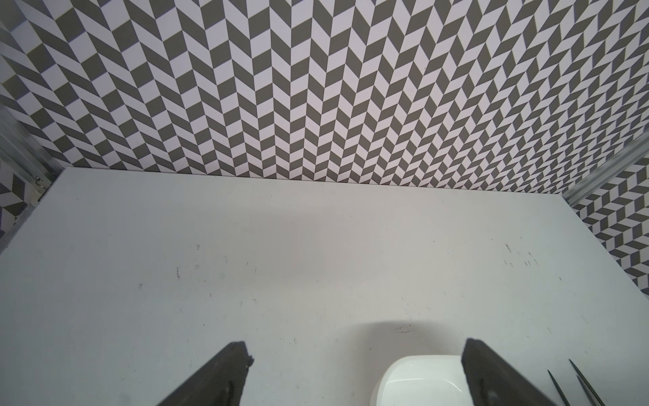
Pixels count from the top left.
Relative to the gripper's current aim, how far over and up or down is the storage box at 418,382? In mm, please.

111 right, 247 down

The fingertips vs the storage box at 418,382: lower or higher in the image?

higher

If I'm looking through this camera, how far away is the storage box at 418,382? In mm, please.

311

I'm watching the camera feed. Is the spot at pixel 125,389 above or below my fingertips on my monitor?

below

